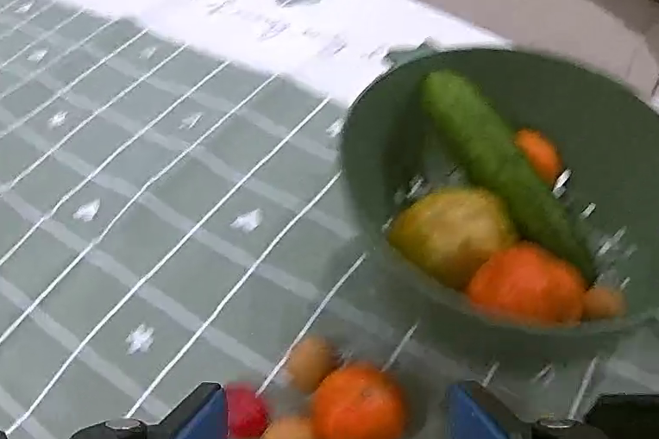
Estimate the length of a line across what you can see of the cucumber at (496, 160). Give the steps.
Actual span ≈ 14.5 cm
Endpoints: (428, 74), (592, 282)
Span in pixels = √((592 - 428)² + (282 - 74)²) = 265 px
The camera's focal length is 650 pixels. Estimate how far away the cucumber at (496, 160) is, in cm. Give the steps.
Depth = focal length × actual span / span in pixels = 650 × 14.5 / 265 = 35.6 cm
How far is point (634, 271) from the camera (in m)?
0.34
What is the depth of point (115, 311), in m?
0.34
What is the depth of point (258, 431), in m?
0.28
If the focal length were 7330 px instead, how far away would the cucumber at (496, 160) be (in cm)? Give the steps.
Depth = focal length × actual span / span in pixels = 7330 × 14.5 / 265 = 401.1 cm
